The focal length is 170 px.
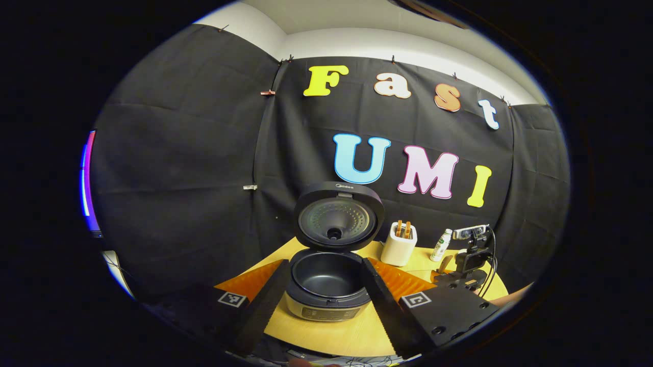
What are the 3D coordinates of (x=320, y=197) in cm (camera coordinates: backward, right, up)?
(-36.4, -1.4, -2.9)

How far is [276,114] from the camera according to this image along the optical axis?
0.991 meters

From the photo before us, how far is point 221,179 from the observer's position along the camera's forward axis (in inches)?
30.31

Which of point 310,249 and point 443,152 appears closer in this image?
point 310,249

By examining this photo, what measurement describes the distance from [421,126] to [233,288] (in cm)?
107.4

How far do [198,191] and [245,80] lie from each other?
0.791 meters

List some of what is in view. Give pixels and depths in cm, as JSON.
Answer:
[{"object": "rice cooker", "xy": [327, 288], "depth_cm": 42.1}]

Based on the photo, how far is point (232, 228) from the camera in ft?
2.848

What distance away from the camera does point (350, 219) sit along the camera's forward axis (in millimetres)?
431

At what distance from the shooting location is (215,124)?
65.0cm

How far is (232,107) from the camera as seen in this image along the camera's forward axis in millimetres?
720

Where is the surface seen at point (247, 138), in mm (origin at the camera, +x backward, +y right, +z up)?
(-904, -502, 338)

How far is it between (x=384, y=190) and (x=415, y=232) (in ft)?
1.125

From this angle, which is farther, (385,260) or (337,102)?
(337,102)

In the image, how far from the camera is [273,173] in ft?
3.446

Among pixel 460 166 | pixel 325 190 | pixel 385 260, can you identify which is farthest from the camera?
pixel 460 166

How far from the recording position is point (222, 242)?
0.787m

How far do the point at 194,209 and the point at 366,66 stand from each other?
1424 mm
